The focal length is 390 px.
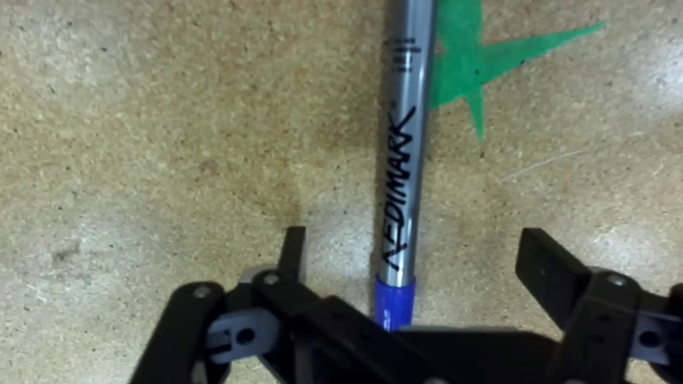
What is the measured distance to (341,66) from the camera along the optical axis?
142 mm

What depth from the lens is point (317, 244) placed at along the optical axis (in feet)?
0.558

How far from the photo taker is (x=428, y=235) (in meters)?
0.171

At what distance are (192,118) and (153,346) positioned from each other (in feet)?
0.284

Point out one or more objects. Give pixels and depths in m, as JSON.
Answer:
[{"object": "blue marker", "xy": [403, 176], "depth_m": 0.151}]

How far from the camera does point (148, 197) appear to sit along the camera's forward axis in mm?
157

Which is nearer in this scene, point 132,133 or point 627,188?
point 132,133

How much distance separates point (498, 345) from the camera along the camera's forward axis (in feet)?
0.299

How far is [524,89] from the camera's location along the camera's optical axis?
149mm

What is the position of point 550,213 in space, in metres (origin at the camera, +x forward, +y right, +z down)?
(0.170, 0.090, 0.008)

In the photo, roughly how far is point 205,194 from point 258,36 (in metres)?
0.065

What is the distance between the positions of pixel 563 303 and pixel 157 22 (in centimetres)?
16.6

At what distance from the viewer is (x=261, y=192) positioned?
0.522ft

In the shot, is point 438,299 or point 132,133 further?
point 438,299

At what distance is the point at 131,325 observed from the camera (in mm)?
180

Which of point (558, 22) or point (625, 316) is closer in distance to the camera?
point (625, 316)

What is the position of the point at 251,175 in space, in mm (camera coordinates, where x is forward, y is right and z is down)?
(156, -36, -8)

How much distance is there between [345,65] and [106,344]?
0.167 meters
